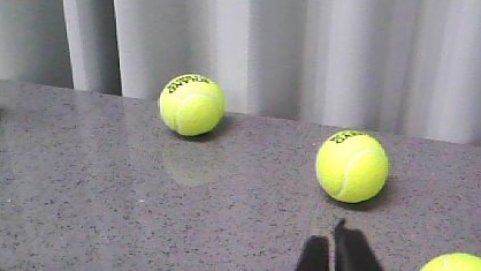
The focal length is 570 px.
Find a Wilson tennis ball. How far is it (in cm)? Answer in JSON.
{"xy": [192, 99], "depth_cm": 59.1}
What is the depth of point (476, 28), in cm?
61.6
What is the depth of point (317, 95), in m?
0.703
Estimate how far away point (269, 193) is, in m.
0.539
